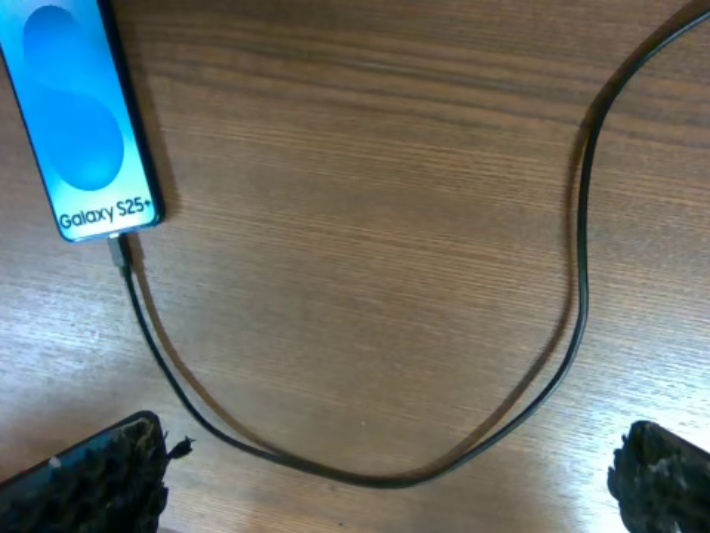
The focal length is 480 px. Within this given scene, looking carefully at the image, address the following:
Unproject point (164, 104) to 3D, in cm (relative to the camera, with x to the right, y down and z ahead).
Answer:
(-11.0, -9.5, 29.0)

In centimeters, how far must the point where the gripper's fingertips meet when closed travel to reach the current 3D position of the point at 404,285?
17.8

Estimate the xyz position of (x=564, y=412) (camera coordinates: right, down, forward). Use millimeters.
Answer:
(117, 81, 257)

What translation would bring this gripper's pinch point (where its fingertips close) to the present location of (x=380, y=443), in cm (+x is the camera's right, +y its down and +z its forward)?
(0.8, 7.3, 19.8)

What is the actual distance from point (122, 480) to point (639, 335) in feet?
0.799

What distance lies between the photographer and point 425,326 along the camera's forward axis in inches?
10.65

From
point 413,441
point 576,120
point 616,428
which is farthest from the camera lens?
point 413,441

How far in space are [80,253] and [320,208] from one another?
0.168 m

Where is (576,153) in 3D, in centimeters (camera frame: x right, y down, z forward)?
(11.1, -5.7, 23.2)

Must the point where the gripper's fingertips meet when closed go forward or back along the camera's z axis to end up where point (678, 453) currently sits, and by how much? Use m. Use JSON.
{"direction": "back", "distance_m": 0.021}

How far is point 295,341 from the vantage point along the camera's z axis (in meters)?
0.295

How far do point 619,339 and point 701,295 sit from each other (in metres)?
0.046

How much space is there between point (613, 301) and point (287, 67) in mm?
215

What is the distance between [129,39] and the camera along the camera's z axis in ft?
0.946

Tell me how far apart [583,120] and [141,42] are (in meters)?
0.250

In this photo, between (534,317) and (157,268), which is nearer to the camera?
(534,317)

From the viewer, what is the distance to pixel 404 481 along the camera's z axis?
29.3 centimetres

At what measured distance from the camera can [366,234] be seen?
270mm

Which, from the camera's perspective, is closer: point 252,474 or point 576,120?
point 576,120

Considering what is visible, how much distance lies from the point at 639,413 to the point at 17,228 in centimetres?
40.2

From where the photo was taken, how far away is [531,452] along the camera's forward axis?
0.267 meters

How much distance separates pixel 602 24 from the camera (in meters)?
0.218

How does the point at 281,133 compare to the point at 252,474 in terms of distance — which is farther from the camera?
the point at 252,474

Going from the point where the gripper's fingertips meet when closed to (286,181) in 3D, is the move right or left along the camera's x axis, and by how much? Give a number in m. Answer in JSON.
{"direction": "left", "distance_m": 0.047}

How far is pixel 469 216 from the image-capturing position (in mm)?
252

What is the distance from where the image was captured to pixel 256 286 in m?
0.295

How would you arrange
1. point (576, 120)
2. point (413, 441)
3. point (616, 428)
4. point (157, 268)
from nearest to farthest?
point (576, 120) < point (616, 428) < point (413, 441) < point (157, 268)
